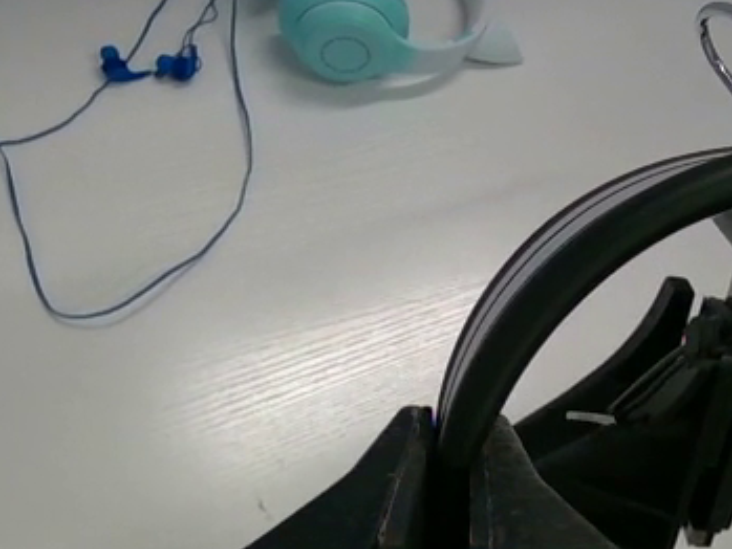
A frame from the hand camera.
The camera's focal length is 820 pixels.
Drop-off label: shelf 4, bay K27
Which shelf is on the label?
The label says shelf 4.
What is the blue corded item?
wired earbuds
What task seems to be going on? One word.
Grasping
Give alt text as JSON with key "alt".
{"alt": "A black gripper holding a curved black band above a white table with blue earbuds and teal headphones"}
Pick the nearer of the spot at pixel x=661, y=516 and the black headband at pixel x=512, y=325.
the black headband at pixel x=512, y=325
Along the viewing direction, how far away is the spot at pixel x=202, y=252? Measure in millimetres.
about 535 mm
